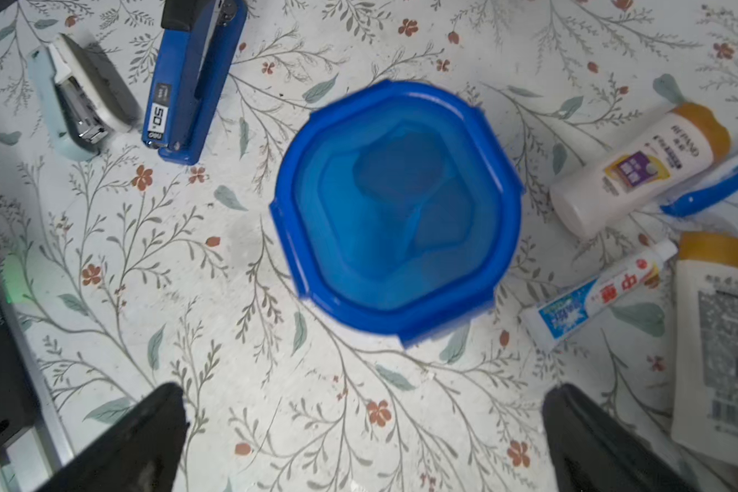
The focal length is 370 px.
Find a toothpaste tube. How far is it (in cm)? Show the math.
Position in the image: (550, 322)
Endpoints: (530, 335), (665, 240)
Size in pixels = √((665 − 530)² + (335 − 240)²) = 165 px
True size ≈ 10.5 cm
Distance = focal length × true size / size in pixels = 370 × 10.5 / 165 = 23.5 cm
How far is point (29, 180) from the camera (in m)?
0.310
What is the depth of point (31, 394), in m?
0.263
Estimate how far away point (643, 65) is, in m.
0.291
